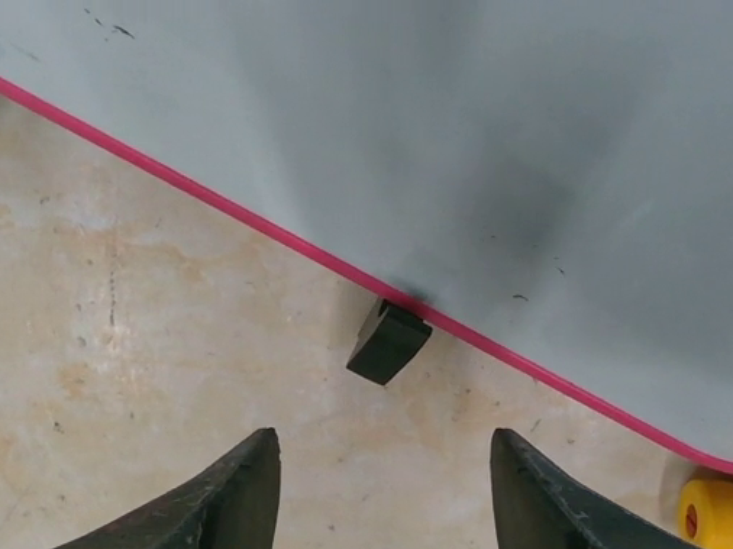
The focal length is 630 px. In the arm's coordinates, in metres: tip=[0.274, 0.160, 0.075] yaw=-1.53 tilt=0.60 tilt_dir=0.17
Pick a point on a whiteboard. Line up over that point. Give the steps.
Whiteboard: pixel (677, 194)
Spot straight below the gripper: (405, 365)
Error right in the picture ~ 0.052 m
Error up in the picture ~ 0.057 m
Picture right, in the arm's axes = (cos(yaw), sin(yaw)) = (cos(-1.53), sin(-1.53)) = (0.041, -0.999)
Picture up, in the arm's axes = (-sin(yaw), cos(yaw)) = (0.999, 0.041)
Move = error right * picture right + error up * picture up = 0.052 * (0.041, -0.999) + 0.057 * (0.999, 0.041) = (0.059, -0.050) m
Goal = tip + move = (0.274, 0.160) + (0.059, -0.050) = (0.333, 0.110) m
Distance to move = sqrt(0.059**2 + (-0.050)**2) = 0.077 m
Already lined up (within 0.02 m)? 0.077 >= 0.02, so no
